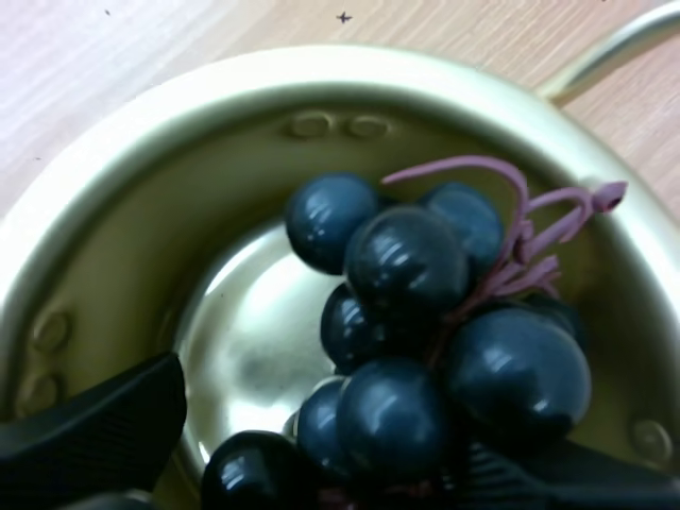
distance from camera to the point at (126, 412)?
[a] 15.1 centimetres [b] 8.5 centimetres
b
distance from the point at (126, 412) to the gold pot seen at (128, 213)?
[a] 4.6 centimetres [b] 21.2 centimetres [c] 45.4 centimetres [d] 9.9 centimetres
a
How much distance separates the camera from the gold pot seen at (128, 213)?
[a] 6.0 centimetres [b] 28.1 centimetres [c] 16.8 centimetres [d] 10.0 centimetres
d
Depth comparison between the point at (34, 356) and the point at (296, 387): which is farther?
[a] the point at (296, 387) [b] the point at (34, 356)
a
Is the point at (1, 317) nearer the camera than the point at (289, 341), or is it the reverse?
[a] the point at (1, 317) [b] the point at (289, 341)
a
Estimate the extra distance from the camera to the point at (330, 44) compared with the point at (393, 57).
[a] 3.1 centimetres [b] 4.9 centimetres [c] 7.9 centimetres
c
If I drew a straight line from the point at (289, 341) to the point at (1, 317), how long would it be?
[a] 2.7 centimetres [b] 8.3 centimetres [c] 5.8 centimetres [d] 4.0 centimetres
b
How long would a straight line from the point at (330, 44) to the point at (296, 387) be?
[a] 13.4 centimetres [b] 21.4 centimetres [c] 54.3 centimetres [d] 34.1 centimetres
a
